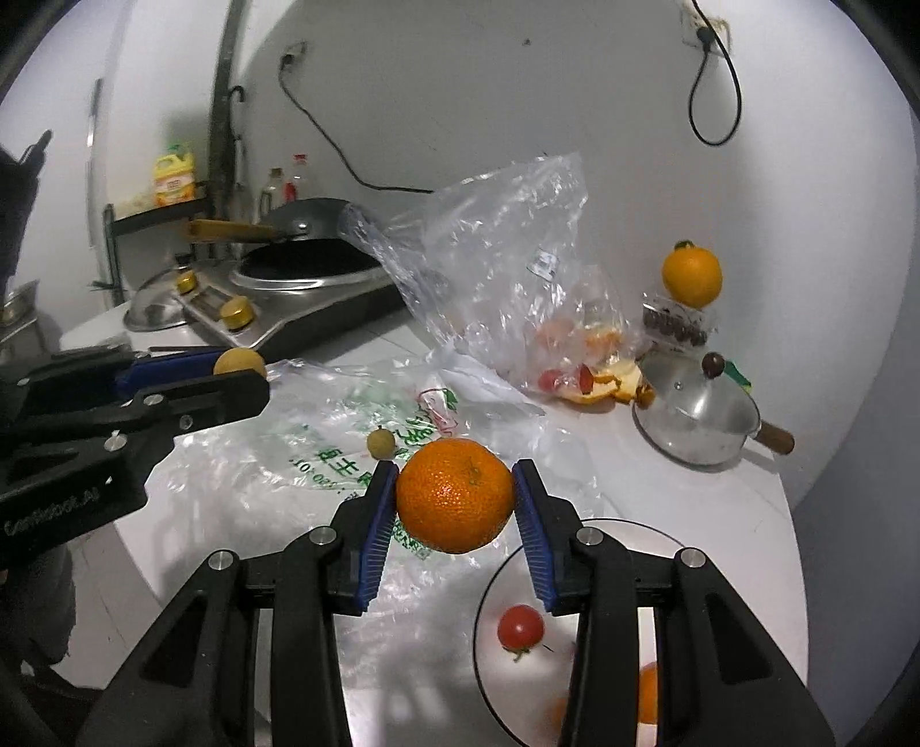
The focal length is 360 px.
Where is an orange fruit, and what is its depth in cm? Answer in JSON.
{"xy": [455, 491], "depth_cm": 9.5}
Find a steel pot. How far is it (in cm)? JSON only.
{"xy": [691, 397], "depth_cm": 31.7}
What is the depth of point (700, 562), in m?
0.058
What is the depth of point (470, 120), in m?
0.544
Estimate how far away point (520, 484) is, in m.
0.102
